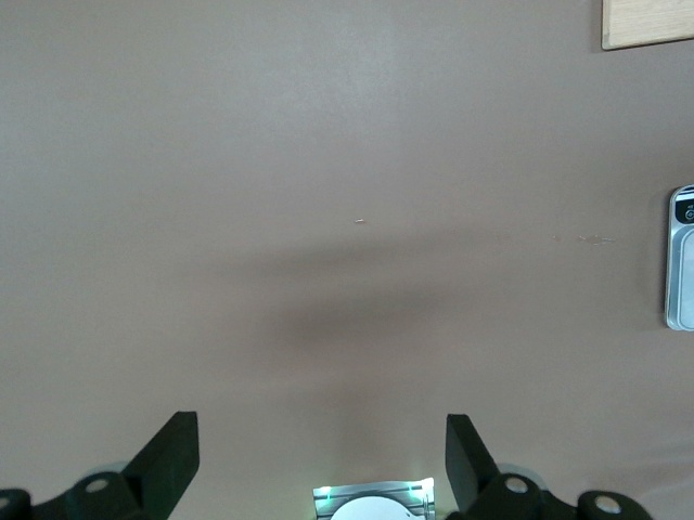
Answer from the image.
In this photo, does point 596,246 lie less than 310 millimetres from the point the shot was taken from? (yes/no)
no

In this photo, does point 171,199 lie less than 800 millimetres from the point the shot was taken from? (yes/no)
yes

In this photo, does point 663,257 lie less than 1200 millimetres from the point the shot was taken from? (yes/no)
yes

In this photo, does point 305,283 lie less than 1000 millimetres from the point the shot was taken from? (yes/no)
yes

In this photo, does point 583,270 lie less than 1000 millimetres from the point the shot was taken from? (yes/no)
yes

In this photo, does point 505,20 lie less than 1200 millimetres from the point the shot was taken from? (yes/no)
yes

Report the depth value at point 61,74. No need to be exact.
504 millimetres or so.

